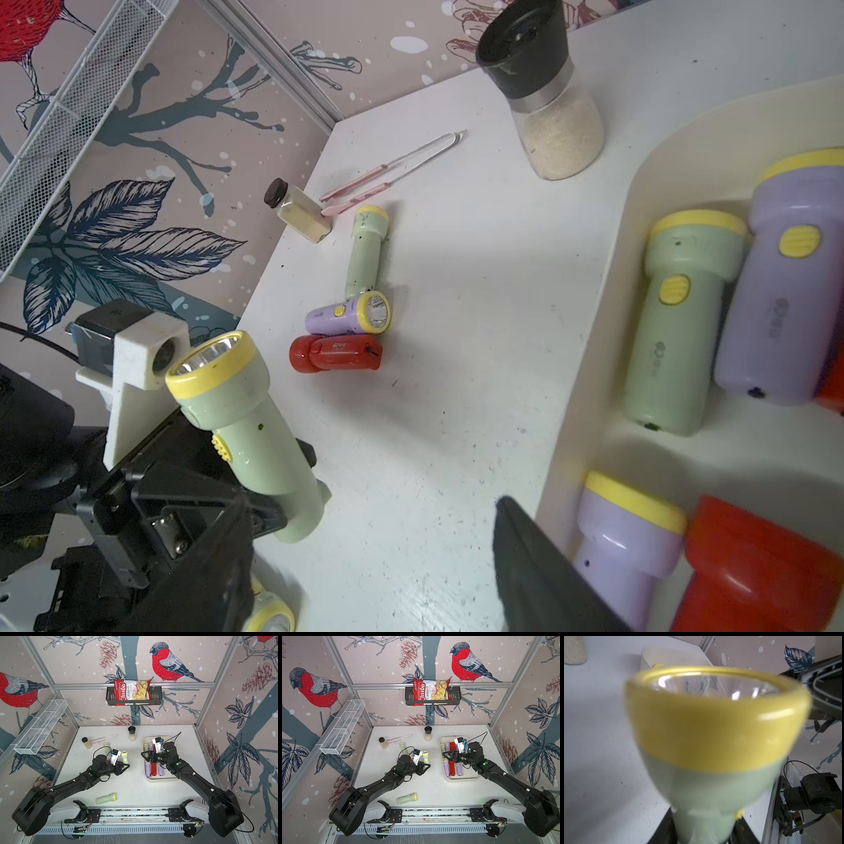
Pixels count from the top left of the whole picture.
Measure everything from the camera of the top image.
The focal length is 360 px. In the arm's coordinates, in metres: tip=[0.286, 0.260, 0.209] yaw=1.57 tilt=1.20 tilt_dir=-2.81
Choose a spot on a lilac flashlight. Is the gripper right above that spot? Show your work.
Lilac flashlight: at (349, 316)
Spot straight below the gripper: (577, 554)
Error right in the image: about -0.162 m
Error up in the image: about 0.213 m
Image right, in the arm's axes = (cos(yaw), sin(yaw)) = (cos(1.57), sin(1.57)) = (0.001, 1.000)
Image up, in the arm's axes = (-sin(yaw), cos(yaw)) = (-1.000, 0.001)
Move = error right * image right + error up * image up = -0.162 * (0.001, 1.000) + 0.213 * (-1.000, 0.001) = (-0.213, -0.162) m
Target = tip + move = (0.286, 0.260) + (-0.213, -0.162) = (0.073, 0.098) m
Distance to move = sqrt((-0.213)^2 + (-0.162)^2) = 0.268 m
Lined up (within 0.02 m)? 0.268 >= 0.02, so no
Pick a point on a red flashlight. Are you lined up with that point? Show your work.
Red flashlight: at (335, 352)
Spot straight below the gripper: (577, 554)
Error right in the image: about -0.186 m
Error up in the image: about 0.181 m
Image right, in the arm's axes = (cos(yaw), sin(yaw)) = (cos(1.57), sin(1.57)) = (0.001, 1.000)
Image up, in the arm's axes = (-sin(yaw), cos(yaw)) = (-1.000, 0.001)
Move = error right * image right + error up * image up = -0.186 * (0.001, 1.000) + 0.181 * (-1.000, 0.001) = (-0.181, -0.186) m
Target = tip + move = (0.286, 0.260) + (-0.181, -0.186) = (0.105, 0.074) m
Distance to move = sqrt((-0.181)^2 + (-0.186)^2) = 0.260 m
Lined up (within 0.02 m)? 0.260 >= 0.02, so no
